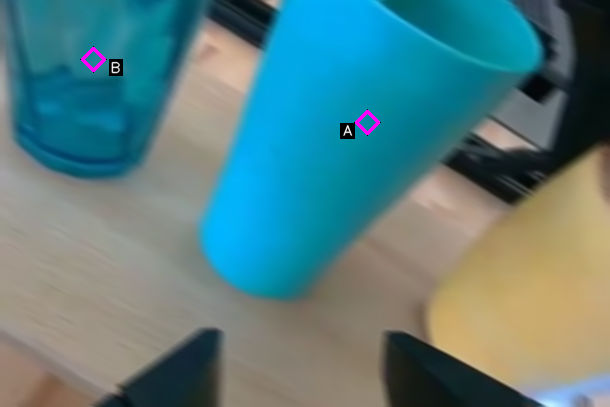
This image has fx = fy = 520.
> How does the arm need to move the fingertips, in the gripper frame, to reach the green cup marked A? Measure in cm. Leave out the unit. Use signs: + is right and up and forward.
[2.1, 4.2, 5.8]
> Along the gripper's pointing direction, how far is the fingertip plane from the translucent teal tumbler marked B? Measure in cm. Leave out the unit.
10.1
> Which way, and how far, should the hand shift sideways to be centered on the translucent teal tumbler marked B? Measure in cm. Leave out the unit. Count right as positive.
-7.0
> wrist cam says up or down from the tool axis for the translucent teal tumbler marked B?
up
